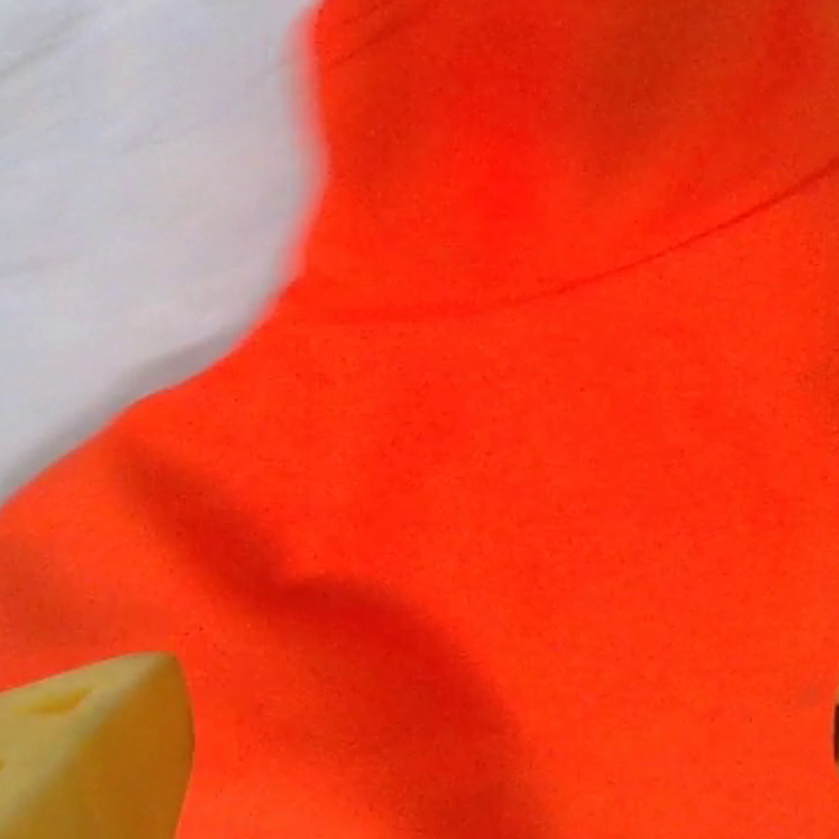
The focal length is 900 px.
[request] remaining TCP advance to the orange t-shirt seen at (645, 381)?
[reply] Approx. 4.6 inches.
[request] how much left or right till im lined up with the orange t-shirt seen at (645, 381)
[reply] Right 1.3 inches.
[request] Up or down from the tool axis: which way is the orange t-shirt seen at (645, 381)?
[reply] Down.
